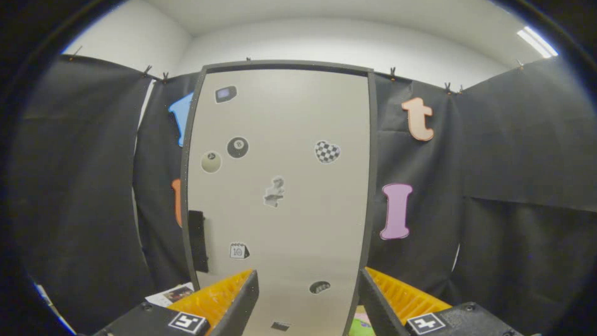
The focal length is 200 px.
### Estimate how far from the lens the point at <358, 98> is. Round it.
Approximately 39 centimetres.

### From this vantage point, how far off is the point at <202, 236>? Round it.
Approximately 36 centimetres.

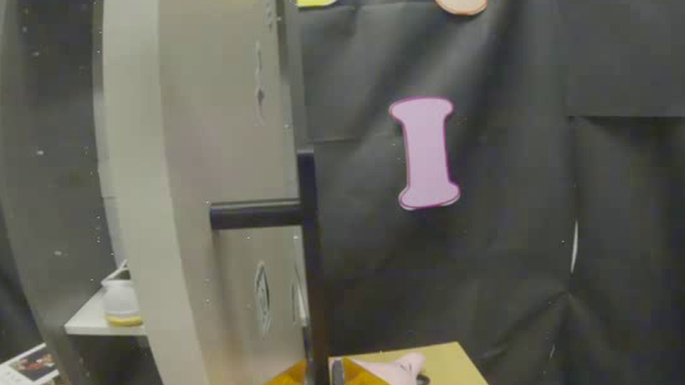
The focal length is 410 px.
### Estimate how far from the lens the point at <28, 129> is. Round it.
Approximately 44 centimetres.

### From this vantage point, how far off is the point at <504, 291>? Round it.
Approximately 107 centimetres.

